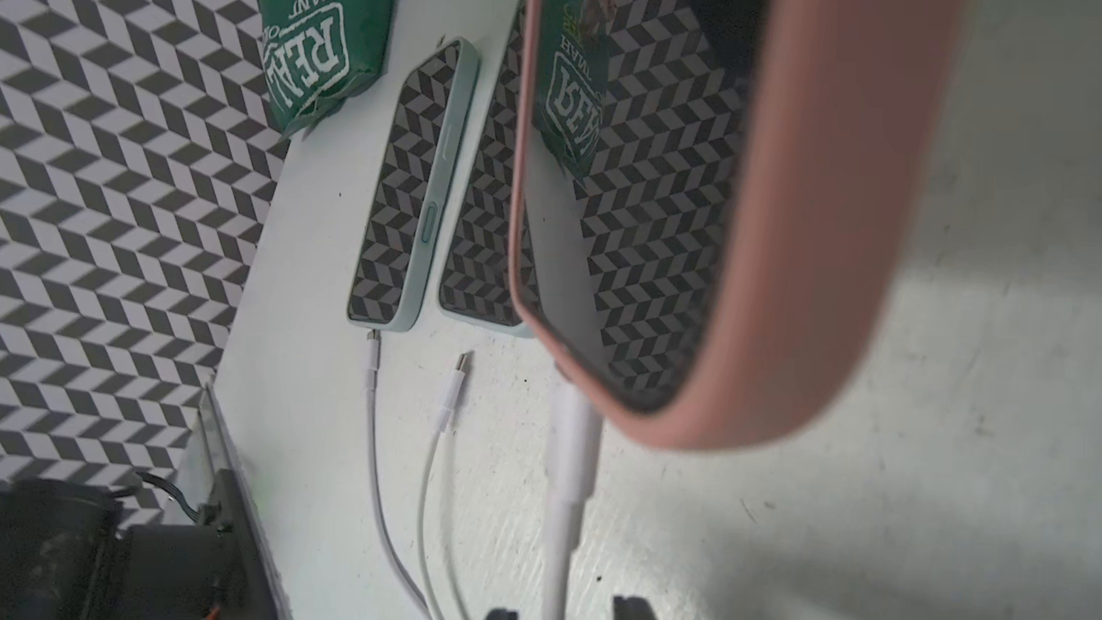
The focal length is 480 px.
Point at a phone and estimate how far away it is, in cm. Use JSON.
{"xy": [407, 200], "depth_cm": 25.1}
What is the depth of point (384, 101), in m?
0.333
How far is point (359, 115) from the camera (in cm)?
36.2
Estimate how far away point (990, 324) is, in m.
0.085
